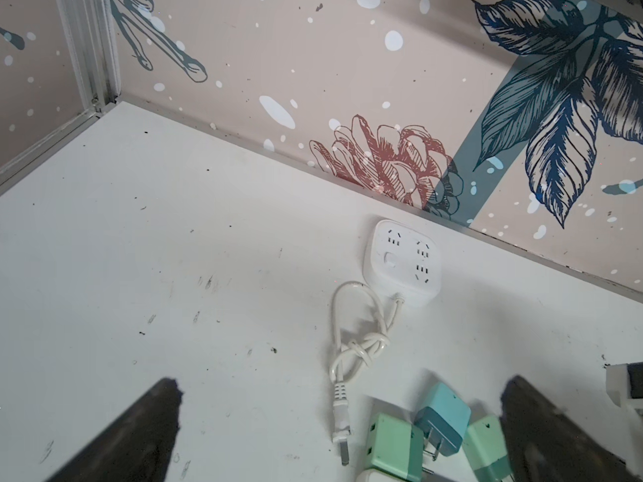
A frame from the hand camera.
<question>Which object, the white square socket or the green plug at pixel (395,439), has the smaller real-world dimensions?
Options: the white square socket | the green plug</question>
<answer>the green plug</answer>
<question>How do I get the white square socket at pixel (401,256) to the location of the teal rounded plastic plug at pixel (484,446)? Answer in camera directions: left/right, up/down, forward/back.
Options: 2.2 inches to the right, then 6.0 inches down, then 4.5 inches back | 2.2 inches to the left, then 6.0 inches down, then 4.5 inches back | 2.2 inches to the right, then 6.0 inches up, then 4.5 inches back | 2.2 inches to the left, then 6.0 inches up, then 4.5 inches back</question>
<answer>2.2 inches to the right, then 6.0 inches down, then 4.5 inches back</answer>
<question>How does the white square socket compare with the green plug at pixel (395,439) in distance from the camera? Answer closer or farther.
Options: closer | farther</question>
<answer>farther</answer>
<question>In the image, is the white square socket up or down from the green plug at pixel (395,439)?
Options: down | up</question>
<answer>up</answer>
